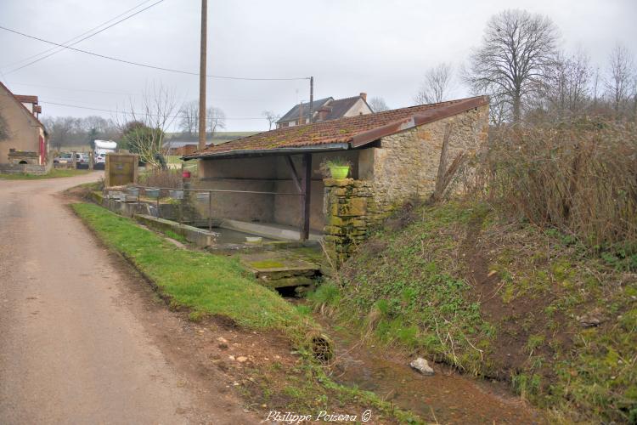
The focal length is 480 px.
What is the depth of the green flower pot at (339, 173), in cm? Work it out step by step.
Opposite edges: (329, 171), (349, 171)
Physical size ≈ 38.3 cm
Size in the image = 349 - 329 = 20 px
Distance from the camera = focal length · physical size / size in the image = 480 · 38.3 / 20 = 919.2 cm
